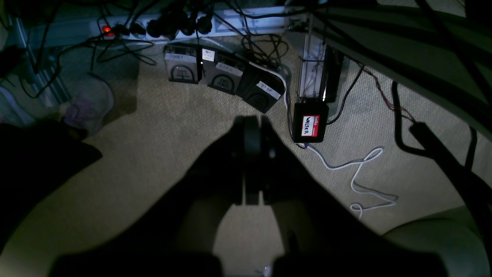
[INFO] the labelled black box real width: 11 cm
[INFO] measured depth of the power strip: 58 cm
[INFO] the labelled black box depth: 72 cm
